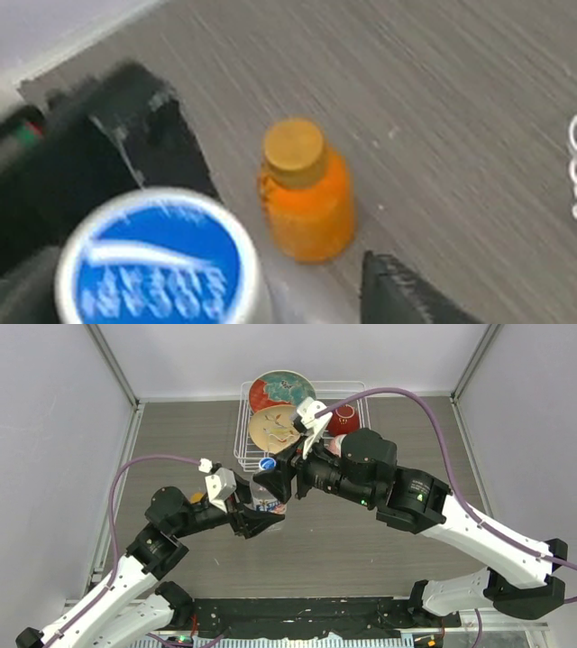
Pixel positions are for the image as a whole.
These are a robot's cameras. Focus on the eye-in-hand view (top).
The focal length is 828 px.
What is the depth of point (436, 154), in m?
0.624
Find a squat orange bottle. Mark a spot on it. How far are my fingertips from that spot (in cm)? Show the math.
Where the fingertips would meet: pixel (215, 271), depth ≈ 14.9 cm
Squat orange bottle: pixel (306, 194), depth ≈ 52.5 cm
Ahead = object depth - fingertip depth = 52.5 - 14.9 = 37.6 cm
Right of the fingertips ≈ 5.1 cm
Down from the fingertips ≈ -0.3 cm
Straight-line distance = sqrt(ahead^2 + right^2 + down^2) = sqrt(37.6^2 + 5.1^2 + (-0.3)^2) = 37.9 cm
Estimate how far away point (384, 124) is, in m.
0.646
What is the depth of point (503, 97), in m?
0.639
